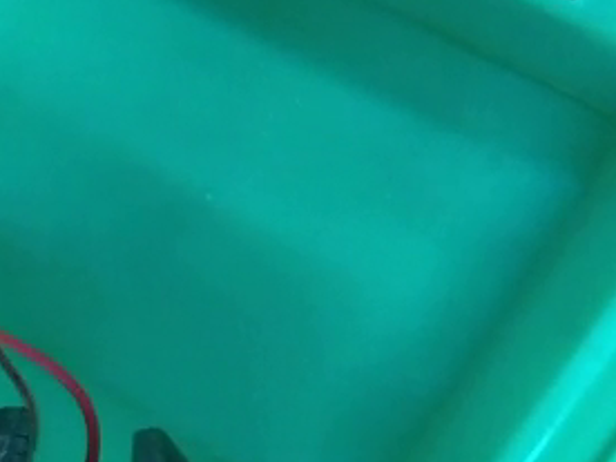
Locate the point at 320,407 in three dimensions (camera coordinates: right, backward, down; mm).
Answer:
(2, -211, 38)

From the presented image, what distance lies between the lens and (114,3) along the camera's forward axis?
206 millimetres

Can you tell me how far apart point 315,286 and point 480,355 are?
0.116 feet

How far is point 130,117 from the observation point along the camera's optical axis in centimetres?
20.8

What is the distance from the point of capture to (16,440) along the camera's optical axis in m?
0.12

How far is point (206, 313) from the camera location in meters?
0.21

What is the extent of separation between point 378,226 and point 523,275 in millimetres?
29

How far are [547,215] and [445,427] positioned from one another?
0.05 m

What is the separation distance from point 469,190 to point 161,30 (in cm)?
7.1

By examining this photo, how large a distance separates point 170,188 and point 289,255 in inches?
1.14

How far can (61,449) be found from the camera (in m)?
0.17

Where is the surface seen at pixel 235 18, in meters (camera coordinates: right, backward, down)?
(-0.016, -0.204, -0.043)

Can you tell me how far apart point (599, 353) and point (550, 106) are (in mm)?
57

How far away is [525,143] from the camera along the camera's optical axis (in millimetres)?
202

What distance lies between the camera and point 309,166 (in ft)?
0.68

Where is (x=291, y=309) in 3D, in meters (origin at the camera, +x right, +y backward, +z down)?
(-0.004, -0.210, 0.017)

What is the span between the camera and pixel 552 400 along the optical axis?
16.5 cm

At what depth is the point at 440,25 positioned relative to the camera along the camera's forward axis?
0.19 metres
